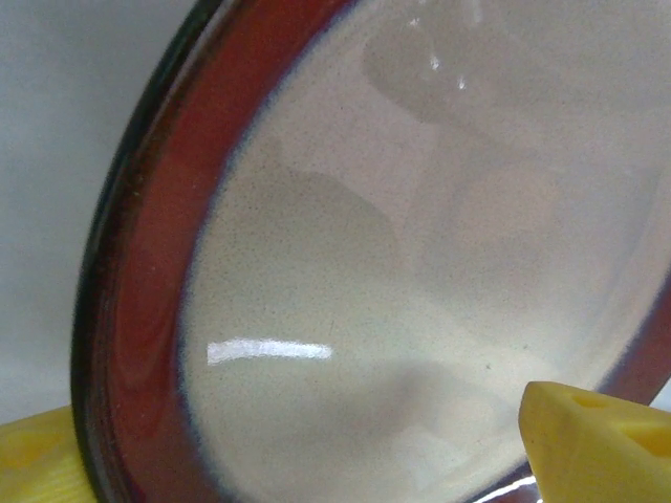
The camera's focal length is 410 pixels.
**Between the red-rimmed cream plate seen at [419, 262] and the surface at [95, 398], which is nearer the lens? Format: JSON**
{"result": "surface at [95, 398]"}

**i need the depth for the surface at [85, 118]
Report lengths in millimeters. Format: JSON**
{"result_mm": 82}

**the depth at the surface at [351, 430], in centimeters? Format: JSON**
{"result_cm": 13.6}

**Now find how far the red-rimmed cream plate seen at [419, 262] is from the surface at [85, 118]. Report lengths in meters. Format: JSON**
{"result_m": 0.091}

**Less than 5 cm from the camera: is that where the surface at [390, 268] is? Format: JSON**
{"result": false}

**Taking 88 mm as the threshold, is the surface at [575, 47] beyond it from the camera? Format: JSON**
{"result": true}

